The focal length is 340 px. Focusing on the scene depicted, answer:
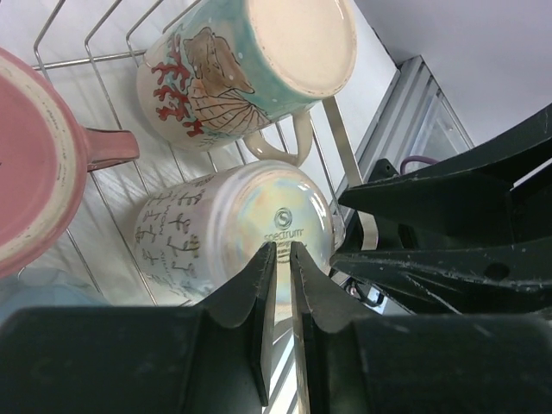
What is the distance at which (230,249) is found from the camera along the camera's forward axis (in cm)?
15.9

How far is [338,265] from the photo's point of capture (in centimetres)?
18.5

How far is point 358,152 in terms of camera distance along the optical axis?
1.455 ft

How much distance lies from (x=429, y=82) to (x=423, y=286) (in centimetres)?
49.3

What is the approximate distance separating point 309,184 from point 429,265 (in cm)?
7.4

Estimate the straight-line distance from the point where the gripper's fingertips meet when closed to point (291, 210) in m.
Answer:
0.037

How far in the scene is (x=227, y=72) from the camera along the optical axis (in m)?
0.168

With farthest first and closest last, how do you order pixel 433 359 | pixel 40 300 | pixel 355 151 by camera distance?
pixel 355 151
pixel 40 300
pixel 433 359

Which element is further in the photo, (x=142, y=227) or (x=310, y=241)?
(x=142, y=227)

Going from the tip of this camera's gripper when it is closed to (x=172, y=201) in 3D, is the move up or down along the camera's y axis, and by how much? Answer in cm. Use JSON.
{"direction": "up", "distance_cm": 2.3}

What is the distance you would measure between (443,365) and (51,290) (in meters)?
0.166

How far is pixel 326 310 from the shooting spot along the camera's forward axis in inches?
2.98

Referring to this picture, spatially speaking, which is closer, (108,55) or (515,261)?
(515,261)

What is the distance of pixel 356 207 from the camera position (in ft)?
0.708

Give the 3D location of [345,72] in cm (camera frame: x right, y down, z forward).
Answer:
(3.5, -7.3, 18.2)

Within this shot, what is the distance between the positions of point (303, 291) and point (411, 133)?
491mm

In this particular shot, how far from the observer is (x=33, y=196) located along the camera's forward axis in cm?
11.4

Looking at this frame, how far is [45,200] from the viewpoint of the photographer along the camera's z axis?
4.57 inches

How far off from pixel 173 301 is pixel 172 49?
195 mm

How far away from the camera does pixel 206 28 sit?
0.168 m

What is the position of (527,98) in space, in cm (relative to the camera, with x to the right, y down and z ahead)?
(39.2, -17.3, 52.8)

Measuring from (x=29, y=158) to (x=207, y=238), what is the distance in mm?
74

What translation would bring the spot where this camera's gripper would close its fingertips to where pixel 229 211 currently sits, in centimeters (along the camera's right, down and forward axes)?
(-2.5, -1.7, 1.1)

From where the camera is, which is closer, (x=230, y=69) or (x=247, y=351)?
(x=247, y=351)

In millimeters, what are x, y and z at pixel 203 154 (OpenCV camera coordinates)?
(-70, -48, 307)

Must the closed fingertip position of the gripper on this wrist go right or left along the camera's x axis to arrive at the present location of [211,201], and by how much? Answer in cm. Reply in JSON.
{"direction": "left", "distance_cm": 3.4}

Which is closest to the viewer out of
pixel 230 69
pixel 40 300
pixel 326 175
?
pixel 40 300
